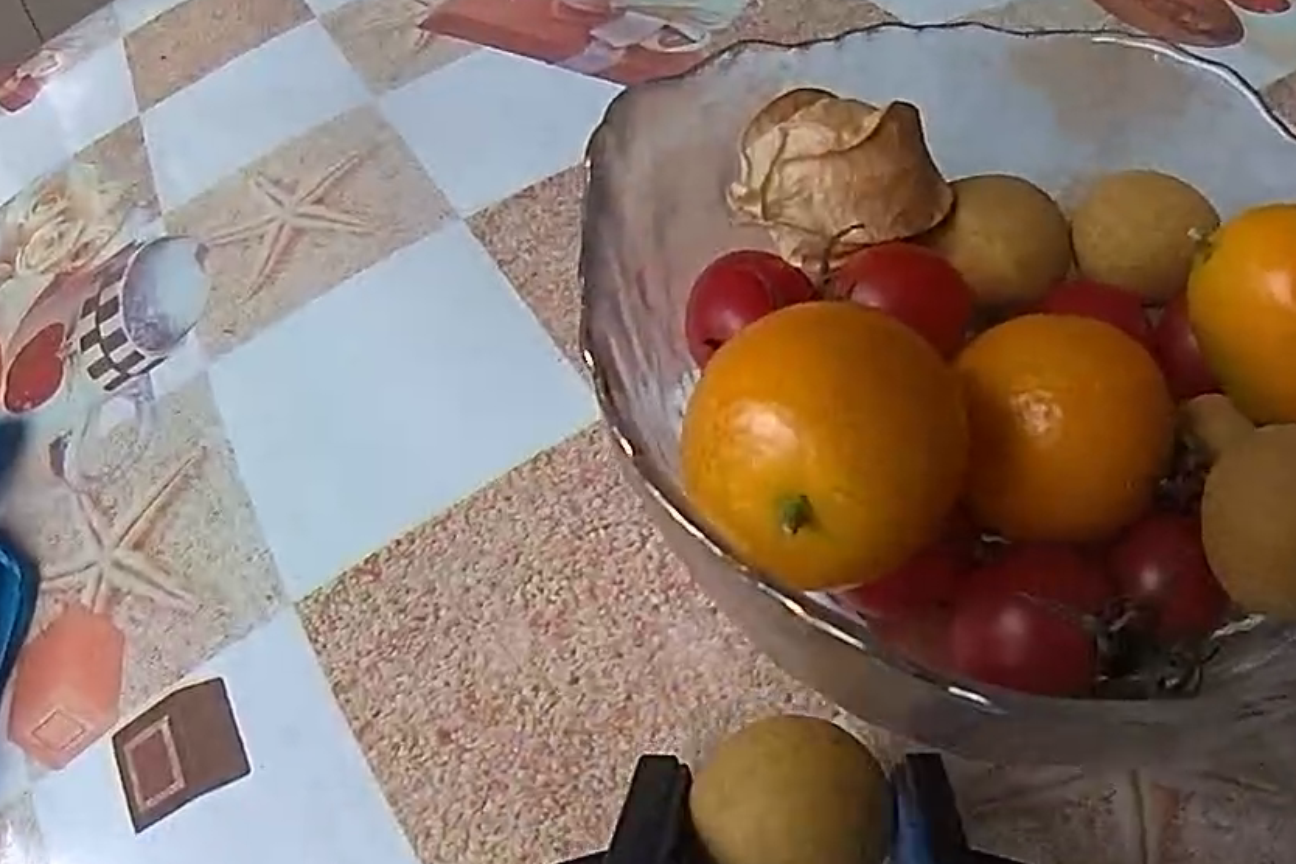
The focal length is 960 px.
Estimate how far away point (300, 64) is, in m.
0.223
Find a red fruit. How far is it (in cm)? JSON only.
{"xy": [743, 286], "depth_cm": 12.1}
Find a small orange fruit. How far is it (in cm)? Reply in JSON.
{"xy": [1071, 406], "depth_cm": 11.1}
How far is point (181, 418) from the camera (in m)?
0.162
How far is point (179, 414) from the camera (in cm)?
16.2
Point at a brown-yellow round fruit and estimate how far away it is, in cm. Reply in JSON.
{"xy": [785, 805], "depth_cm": 10.3}
